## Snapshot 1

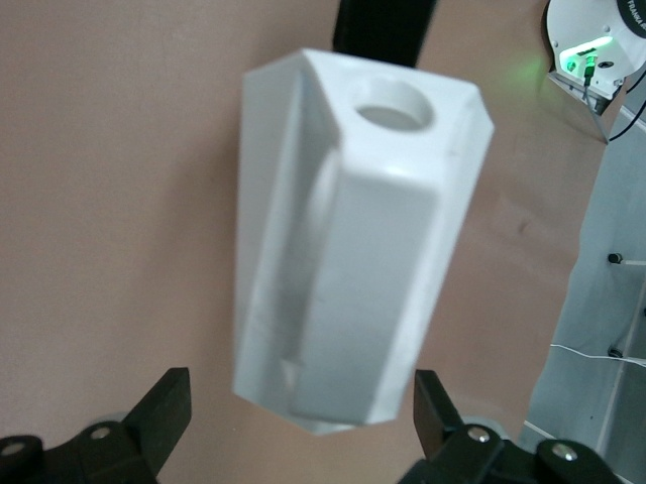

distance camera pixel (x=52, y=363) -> I'd estimate 42.4 centimeters.
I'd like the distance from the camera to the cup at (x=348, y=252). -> Close to 15.9 centimeters.
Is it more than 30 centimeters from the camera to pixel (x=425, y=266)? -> No
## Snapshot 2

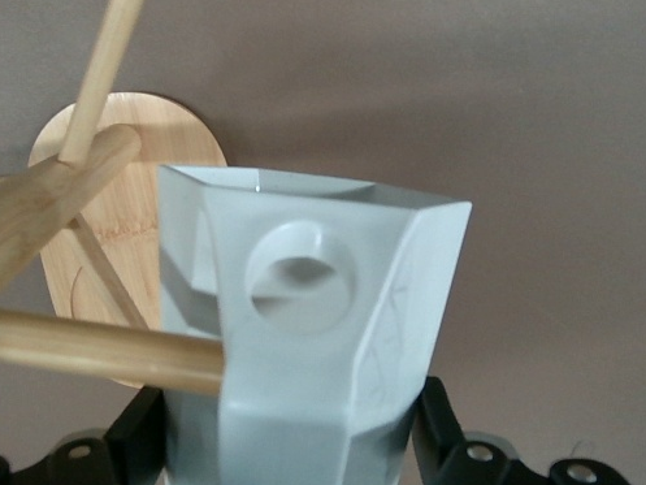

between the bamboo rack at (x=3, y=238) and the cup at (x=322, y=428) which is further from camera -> Farther: the bamboo rack
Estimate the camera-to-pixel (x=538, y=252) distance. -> That's 41.7 centimeters.
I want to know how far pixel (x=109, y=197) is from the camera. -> That's 33.3 centimeters.
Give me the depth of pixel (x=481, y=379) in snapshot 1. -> Estimated at 67.1 centimeters.
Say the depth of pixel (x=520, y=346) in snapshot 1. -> Maybe 70.3 centimeters.
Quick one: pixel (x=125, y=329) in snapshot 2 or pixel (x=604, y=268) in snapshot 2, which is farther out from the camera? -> It's pixel (x=604, y=268) in snapshot 2.
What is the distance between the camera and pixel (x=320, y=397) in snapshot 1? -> Close to 18.6 centimeters.
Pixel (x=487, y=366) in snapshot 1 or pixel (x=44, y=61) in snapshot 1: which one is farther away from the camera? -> Pixel (x=487, y=366) in snapshot 1 is the farther one.
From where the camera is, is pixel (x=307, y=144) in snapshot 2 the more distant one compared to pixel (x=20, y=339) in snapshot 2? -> Yes
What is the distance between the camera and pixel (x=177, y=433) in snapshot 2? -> It's about 13.6 centimeters away.
